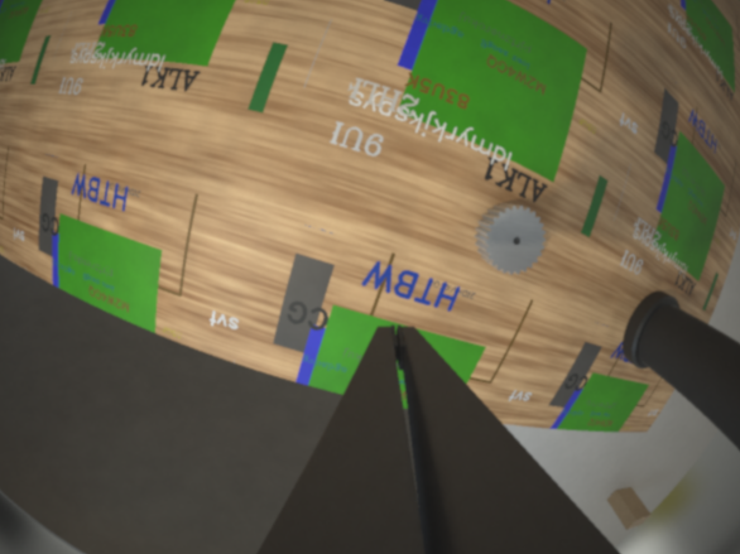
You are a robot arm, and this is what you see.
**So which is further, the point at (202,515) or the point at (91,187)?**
the point at (202,515)

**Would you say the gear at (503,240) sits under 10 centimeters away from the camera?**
no

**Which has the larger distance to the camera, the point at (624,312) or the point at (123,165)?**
the point at (624,312)

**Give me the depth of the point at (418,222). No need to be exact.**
23 centimeters

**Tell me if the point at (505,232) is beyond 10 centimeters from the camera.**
yes

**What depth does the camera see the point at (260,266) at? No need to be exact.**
24 centimeters

